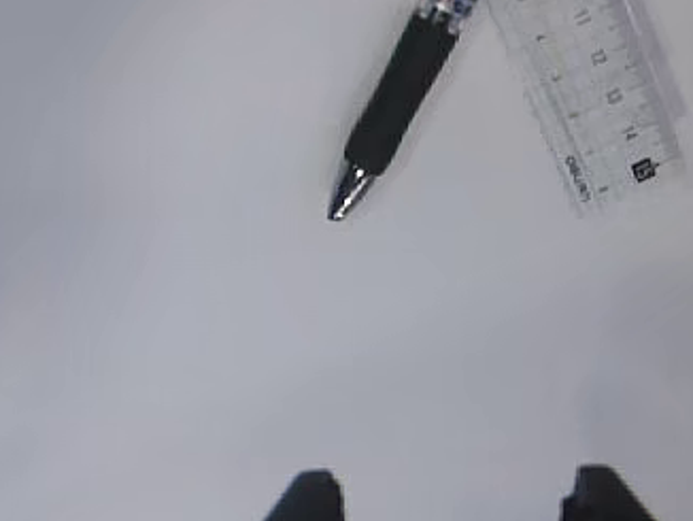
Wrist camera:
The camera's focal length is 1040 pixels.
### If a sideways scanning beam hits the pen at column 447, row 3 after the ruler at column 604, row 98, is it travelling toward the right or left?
Left

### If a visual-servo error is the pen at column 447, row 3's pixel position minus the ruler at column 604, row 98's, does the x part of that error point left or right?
Left

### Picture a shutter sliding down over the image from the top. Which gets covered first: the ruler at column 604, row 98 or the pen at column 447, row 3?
The pen

